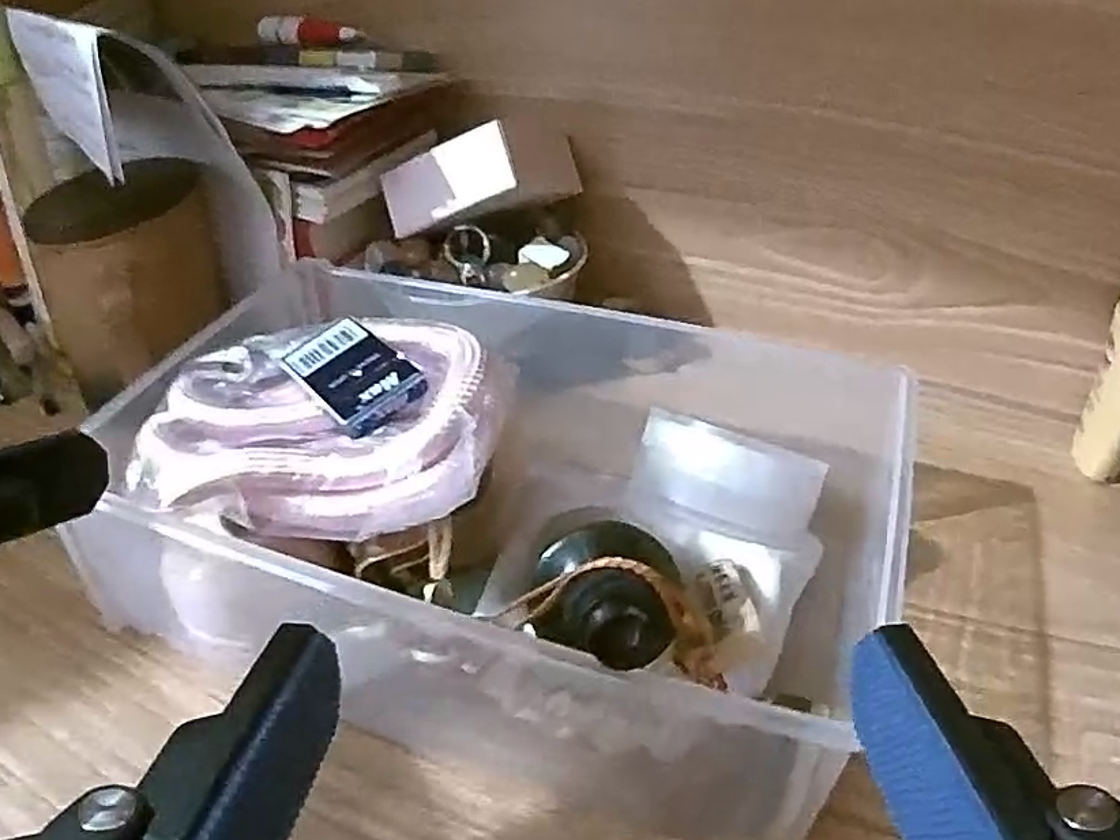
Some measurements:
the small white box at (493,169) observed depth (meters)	0.361
